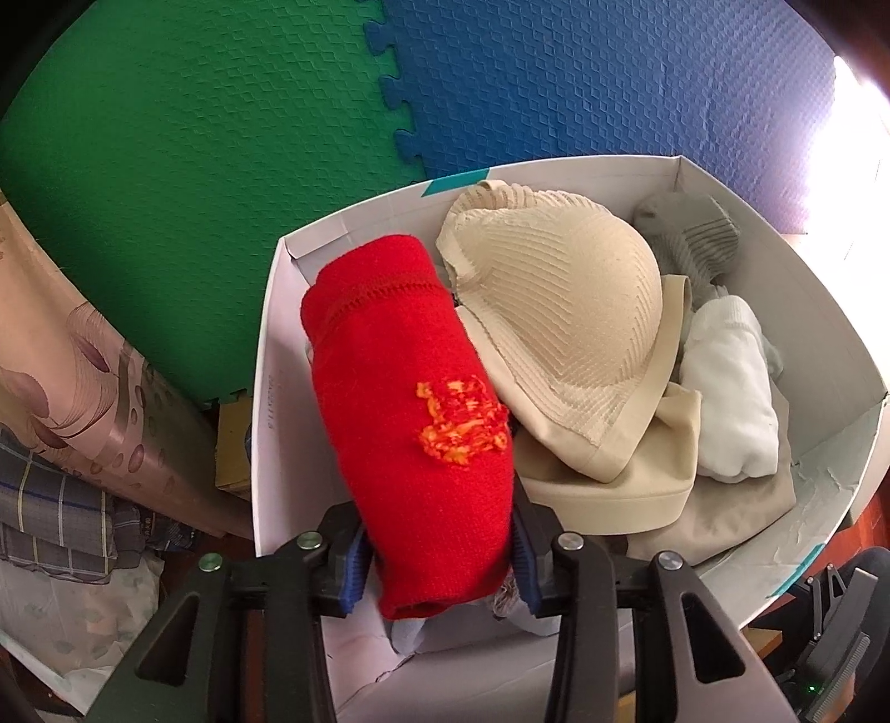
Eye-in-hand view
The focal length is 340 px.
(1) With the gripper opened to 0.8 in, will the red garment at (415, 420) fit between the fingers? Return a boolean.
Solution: false
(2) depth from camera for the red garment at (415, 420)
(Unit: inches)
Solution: 3.3 in
